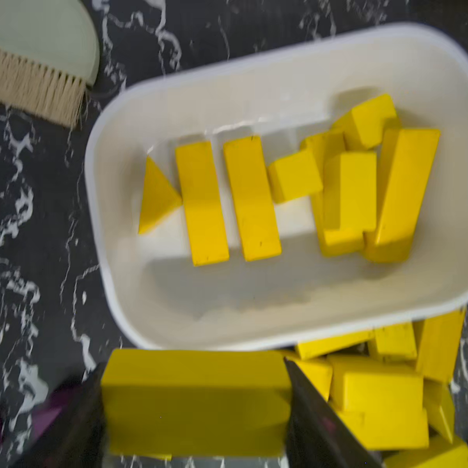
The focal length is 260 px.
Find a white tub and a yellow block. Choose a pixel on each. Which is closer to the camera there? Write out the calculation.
White tub: at (276, 303), depth ≈ 20.8 cm
Yellow block: at (196, 414), depth ≈ 7.8 cm
Comparison: 7.8 < 20.8
Answer: yellow block
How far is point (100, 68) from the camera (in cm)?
23.0
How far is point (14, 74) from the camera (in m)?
0.222
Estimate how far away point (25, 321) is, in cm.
23.1
